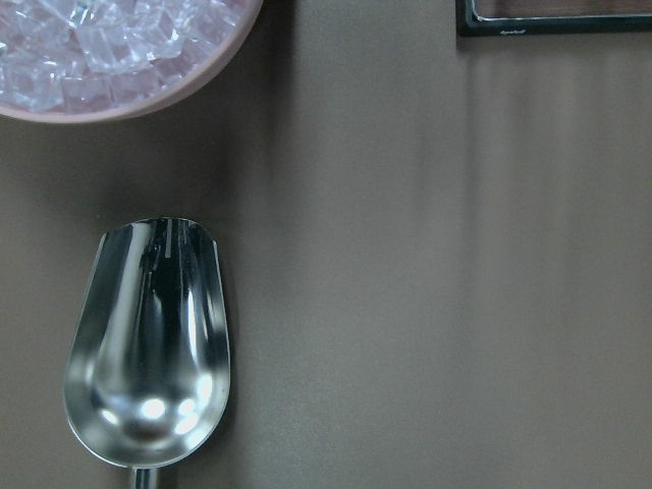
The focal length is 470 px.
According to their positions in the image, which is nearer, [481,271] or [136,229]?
[136,229]

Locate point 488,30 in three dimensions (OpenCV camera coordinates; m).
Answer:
(0.105, -0.139, 0.306)

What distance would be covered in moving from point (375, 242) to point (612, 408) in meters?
0.206

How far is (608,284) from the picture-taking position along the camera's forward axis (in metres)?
0.325

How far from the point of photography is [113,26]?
0.783 feet

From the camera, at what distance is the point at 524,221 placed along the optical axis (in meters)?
0.320

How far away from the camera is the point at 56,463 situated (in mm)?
317

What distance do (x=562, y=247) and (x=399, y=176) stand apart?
0.401ft

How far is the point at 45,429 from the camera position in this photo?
315mm

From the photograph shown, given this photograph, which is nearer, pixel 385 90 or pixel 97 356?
pixel 97 356

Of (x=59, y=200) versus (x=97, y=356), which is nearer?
(x=97, y=356)

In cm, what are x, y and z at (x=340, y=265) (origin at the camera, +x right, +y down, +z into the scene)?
(0.9, 1.5, 31.6)

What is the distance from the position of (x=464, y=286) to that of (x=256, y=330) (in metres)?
0.144

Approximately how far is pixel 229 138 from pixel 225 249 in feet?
0.239

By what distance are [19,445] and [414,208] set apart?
31.0 cm

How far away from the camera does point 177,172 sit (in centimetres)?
30.8

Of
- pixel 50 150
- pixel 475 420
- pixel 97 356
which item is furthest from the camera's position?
pixel 475 420

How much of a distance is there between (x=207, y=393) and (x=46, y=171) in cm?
17.7

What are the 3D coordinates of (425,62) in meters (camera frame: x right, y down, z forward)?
(0.064, -0.119, 0.310)

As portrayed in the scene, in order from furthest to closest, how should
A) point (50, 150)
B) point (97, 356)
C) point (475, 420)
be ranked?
point (475, 420) > point (50, 150) > point (97, 356)

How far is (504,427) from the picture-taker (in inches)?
12.95

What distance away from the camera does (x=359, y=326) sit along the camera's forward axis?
320mm

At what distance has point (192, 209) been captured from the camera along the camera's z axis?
31.0 centimetres
